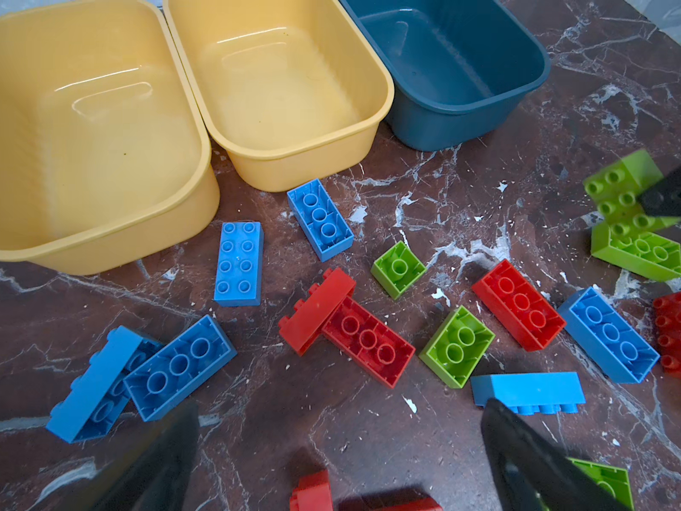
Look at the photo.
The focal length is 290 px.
If a pointer landed on the blue brick near (609, 339) when it was meant for the blue lego near (197, 354), which direction would correct it, right or left?

Left

In the camera image, which way should you not move to go from the blue lego near (197, 354) toward the red lego near (526, 314), right or left?

Left

